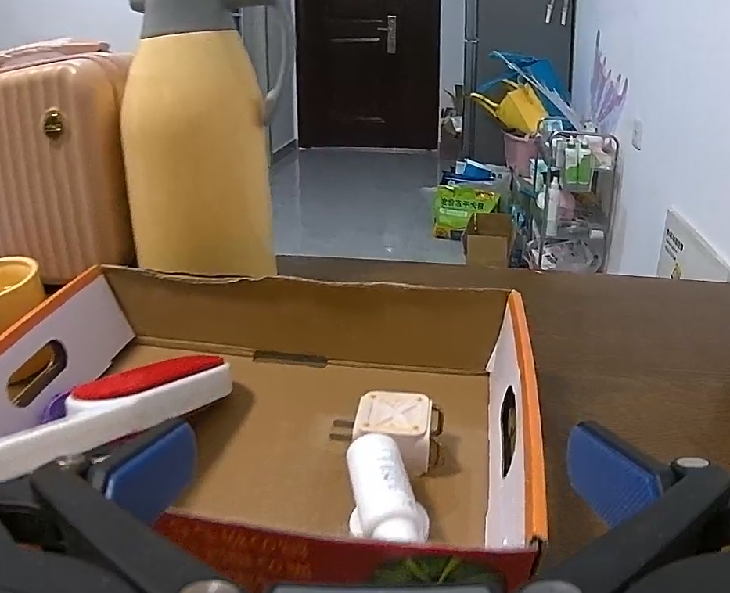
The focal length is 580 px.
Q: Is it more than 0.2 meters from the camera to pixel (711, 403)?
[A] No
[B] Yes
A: B
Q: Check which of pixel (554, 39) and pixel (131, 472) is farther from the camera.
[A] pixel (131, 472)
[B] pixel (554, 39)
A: B
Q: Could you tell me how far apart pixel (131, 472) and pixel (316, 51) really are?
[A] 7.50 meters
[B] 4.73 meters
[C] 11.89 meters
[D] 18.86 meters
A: B
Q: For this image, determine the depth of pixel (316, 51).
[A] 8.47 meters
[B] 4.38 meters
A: B
